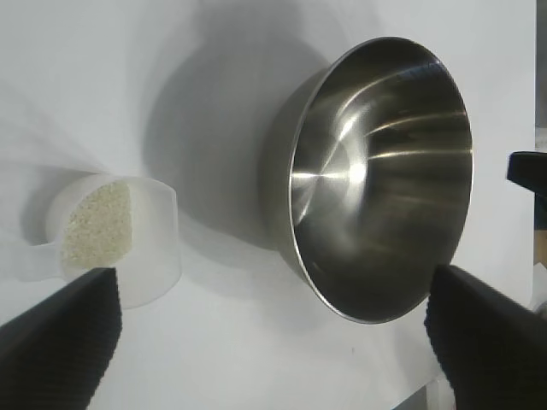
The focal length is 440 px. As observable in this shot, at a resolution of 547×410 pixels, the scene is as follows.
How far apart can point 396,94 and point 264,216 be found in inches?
6.08

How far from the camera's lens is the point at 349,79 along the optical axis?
356 mm

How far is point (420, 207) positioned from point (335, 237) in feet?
0.27

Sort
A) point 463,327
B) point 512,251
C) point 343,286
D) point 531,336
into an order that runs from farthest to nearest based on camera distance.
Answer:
point 512,251
point 343,286
point 463,327
point 531,336

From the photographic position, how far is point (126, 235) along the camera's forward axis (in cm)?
28.5

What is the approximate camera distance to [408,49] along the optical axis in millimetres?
322

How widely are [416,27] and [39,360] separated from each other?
521mm

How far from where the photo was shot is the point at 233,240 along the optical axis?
0.38m

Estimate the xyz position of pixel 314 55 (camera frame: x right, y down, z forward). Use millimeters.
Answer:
(34, -131, 418)

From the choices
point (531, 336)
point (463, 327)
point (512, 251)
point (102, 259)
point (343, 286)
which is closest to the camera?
point (531, 336)

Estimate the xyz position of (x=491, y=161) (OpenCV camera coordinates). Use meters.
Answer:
(0.305, -0.047, 0.638)

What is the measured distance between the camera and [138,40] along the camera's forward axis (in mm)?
314

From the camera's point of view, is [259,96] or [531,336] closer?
[531,336]

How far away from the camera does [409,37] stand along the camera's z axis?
0.50 metres

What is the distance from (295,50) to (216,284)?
0.22 meters

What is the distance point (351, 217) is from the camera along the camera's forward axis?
0.42 meters

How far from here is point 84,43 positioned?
0.29 m

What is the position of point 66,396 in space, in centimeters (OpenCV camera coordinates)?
(-4.5, 4.3, 9.4)

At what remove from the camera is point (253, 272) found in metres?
0.40

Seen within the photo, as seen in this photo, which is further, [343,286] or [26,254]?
[343,286]

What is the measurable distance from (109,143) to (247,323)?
0.20 metres

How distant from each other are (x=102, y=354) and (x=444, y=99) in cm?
33.1
